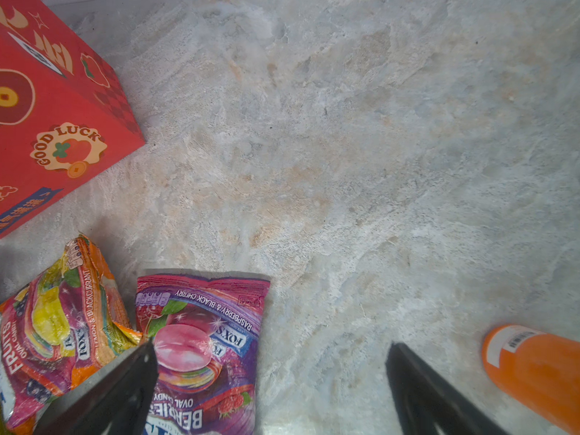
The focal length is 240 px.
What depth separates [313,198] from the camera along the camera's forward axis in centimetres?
25.0

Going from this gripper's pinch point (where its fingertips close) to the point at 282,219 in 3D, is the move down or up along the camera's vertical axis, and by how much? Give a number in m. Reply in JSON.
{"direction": "up", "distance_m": 0.048}

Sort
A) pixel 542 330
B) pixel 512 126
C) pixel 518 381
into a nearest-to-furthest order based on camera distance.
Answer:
pixel 518 381, pixel 542 330, pixel 512 126

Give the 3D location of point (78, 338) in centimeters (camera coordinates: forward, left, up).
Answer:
(20.3, 18.8, -10.0)

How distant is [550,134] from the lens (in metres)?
0.246

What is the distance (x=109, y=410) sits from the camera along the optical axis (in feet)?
0.192

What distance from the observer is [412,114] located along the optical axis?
0.846 ft

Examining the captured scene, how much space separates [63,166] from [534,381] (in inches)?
16.42

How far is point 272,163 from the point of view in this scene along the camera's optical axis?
25.9 centimetres

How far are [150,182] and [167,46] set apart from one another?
6.43 inches

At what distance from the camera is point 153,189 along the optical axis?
26.3 cm

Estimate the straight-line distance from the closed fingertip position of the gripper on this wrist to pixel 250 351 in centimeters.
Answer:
13.2

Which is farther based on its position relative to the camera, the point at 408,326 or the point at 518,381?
the point at 408,326

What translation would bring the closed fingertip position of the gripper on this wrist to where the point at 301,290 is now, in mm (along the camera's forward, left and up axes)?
(143, -17, -16)

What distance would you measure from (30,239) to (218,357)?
0.265m

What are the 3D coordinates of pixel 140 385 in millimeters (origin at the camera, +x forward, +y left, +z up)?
(67, 43, -45)

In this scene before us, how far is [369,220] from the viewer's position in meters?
0.243

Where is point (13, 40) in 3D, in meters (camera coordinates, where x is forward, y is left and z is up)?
(0.146, 0.179, 0.108)

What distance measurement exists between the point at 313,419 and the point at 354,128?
0.862 ft

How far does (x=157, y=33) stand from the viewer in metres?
0.296

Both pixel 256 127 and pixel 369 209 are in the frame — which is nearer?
pixel 369 209

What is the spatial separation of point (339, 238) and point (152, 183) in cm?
21.2

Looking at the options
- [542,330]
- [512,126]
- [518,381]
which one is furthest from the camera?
[512,126]

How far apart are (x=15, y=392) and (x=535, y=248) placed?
468 mm

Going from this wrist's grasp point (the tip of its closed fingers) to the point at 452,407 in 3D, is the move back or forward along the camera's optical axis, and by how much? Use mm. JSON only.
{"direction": "back", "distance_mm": 28}

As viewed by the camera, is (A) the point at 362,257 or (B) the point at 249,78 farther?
(B) the point at 249,78

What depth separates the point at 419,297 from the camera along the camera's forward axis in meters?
0.230
